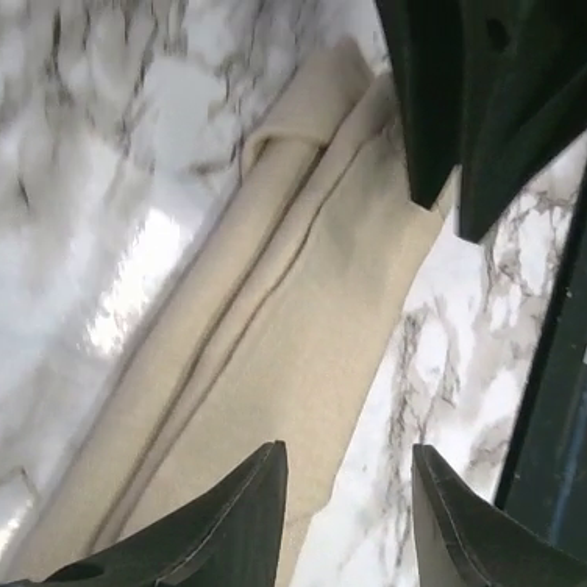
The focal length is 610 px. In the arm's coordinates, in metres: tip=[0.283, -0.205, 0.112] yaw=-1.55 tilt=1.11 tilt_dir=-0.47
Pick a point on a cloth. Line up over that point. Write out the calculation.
Cloth: at (264, 350)
Going straight down, the gripper lands at: (185, 442)
Gap right in the picture: about 0.029 m
Gap up in the picture: about 0.033 m
Picture right, in the arm's axes = (cos(yaw), sin(yaw)) = (cos(-1.55), sin(-1.55)) = (0.021, -1.000)
Picture up, in the arm's axes = (-sin(yaw), cos(yaw)) = (1.000, 0.021)
Move = gap right * picture right + gap up * picture up = 0.029 * (0.021, -1.000) + 0.033 * (1.000, 0.021) = (0.034, -0.028) m
Goal = tip + move = (0.283, -0.205) + (0.034, -0.028) = (0.317, -0.233) m
Length of the move = sqrt(0.034^2 + (-0.028)^2) = 0.044 m
Already lined up (within 0.02 m)? 0.044 >= 0.02, so no
